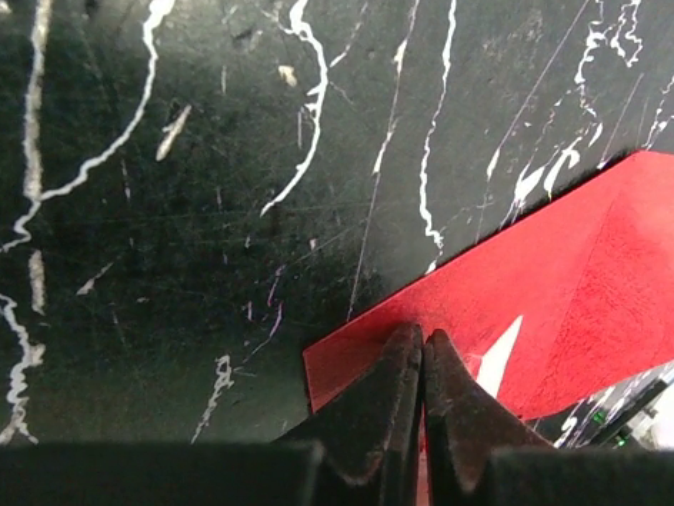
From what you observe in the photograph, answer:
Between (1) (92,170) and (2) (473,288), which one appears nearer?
(1) (92,170)

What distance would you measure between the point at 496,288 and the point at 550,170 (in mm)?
37

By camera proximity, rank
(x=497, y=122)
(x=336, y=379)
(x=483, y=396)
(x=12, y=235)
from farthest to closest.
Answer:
(x=336, y=379)
(x=497, y=122)
(x=483, y=396)
(x=12, y=235)

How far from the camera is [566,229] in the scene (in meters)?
0.169

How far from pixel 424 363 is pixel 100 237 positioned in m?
0.062

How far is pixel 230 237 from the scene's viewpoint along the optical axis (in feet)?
0.309

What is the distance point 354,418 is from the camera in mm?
88

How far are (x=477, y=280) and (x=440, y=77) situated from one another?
0.067 metres

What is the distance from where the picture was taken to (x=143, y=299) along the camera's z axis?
9.2cm

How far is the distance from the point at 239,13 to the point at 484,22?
0.043m

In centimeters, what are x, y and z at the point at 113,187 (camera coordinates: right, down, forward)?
(-2.6, -0.8, 7.8)

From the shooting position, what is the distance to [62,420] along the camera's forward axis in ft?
0.319

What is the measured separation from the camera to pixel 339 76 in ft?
0.284

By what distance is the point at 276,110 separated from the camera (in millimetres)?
84

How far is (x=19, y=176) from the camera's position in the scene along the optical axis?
0.231 feet

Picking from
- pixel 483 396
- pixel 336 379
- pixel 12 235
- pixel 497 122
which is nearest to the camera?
pixel 12 235

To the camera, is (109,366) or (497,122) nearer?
(109,366)

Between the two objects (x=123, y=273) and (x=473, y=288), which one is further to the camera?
(x=473, y=288)

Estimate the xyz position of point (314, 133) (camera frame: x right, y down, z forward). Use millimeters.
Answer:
(-3, -17, 91)

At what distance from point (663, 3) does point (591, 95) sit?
0.081 feet

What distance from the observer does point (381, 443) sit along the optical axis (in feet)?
0.254

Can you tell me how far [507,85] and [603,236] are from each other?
4.01 inches

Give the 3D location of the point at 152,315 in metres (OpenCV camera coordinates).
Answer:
(-0.026, 0.009, 0.095)
